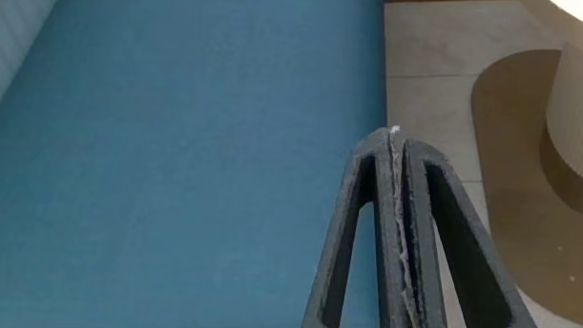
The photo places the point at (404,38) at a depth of 156.0 centimetres.
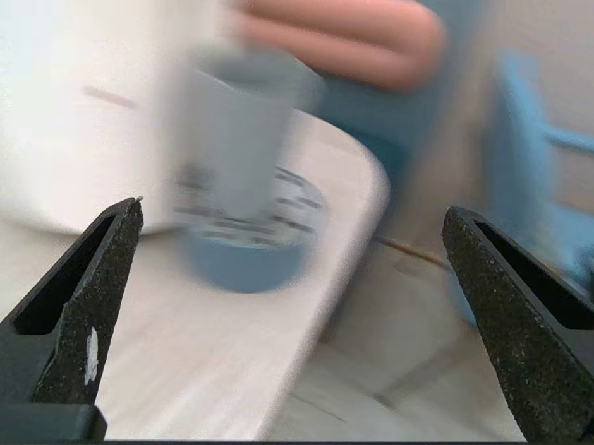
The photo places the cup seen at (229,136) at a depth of 26.7 centimetres.
